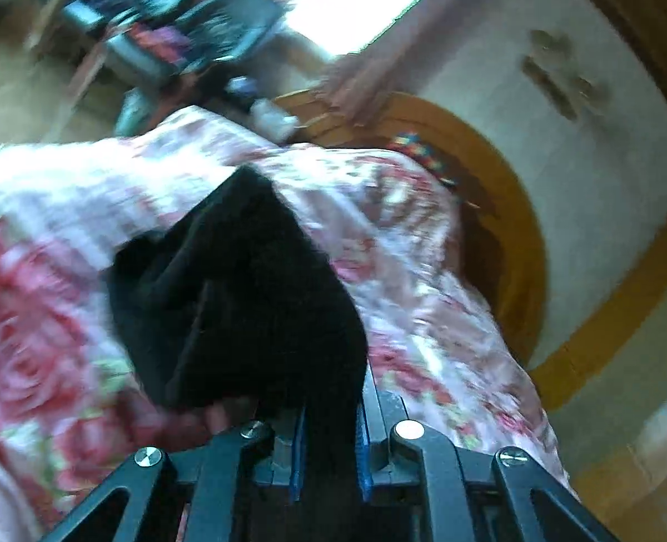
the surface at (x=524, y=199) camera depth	1771mm.
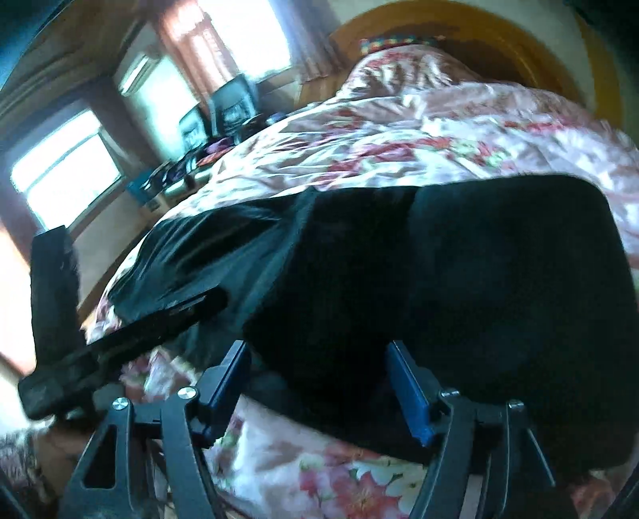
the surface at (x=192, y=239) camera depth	305mm.
